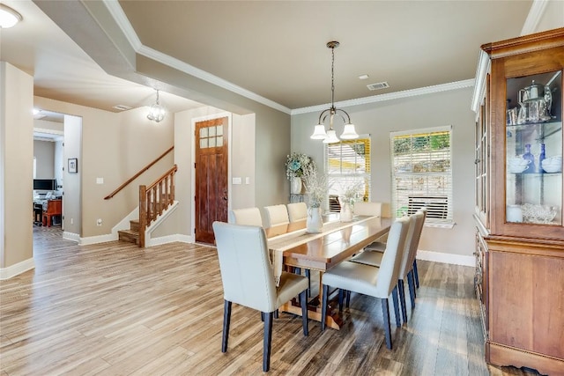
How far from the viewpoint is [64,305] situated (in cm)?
292

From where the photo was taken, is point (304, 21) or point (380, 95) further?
point (380, 95)

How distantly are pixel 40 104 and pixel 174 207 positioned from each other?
9.50 feet

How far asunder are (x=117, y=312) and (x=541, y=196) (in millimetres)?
3558

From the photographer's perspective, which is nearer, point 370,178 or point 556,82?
point 556,82

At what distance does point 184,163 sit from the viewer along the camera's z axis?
20.0 ft

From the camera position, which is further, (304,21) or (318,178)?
(318,178)

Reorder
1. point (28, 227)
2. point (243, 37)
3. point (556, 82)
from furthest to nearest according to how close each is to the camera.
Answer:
point (28, 227) > point (243, 37) > point (556, 82)

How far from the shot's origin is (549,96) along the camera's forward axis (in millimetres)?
1947

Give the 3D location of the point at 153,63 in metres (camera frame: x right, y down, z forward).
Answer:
(-1.48, -1.43, 3.42)

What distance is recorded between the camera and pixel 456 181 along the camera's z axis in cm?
444

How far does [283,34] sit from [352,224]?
84.1 inches

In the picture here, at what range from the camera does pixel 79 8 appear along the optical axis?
6.86ft

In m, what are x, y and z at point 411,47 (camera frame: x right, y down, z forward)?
(1.42, -1.55, 3.26)

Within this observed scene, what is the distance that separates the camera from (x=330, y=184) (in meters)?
5.53

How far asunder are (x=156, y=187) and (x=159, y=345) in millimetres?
4116

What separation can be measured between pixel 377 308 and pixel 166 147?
20.1 ft

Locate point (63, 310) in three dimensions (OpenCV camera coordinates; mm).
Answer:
(-2075, 1161, 2816)

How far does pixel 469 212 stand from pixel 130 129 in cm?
669

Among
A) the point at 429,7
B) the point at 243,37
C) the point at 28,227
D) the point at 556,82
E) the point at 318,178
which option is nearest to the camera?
the point at 556,82

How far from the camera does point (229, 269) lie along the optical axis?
2061 mm

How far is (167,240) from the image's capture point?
19.6 ft

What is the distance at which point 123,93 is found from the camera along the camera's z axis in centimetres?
493
